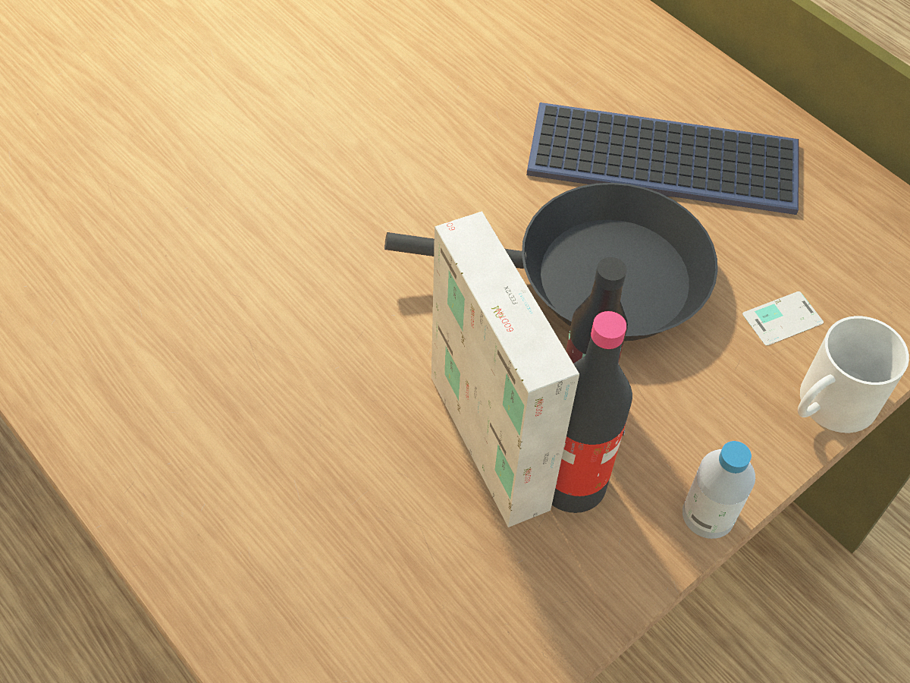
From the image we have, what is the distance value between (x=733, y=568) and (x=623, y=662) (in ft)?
0.937

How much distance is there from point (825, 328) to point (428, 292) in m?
0.489

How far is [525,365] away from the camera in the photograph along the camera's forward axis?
3.486ft

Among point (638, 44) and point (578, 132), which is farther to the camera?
point (638, 44)

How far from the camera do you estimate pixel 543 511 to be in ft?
4.189

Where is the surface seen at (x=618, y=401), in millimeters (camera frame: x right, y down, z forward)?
(157, 58, 1125)

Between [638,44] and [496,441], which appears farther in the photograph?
[638,44]

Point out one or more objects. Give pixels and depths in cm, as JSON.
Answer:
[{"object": "mug", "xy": [862, 360], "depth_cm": 137.5}, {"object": "pan", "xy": [622, 231], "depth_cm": 151.0}]

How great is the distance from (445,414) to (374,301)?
18.3 centimetres

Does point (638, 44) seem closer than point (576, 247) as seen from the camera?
No

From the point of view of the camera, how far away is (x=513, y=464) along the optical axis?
1169mm

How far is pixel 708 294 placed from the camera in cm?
140.5

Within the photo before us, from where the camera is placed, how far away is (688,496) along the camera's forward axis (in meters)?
1.257

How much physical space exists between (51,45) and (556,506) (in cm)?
100.0

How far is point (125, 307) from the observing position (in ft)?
4.672

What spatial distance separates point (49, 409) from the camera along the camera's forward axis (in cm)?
134.0

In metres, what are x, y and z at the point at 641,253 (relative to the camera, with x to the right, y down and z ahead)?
(0.237, -0.111, 1.490)

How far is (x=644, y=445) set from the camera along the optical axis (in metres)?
1.335
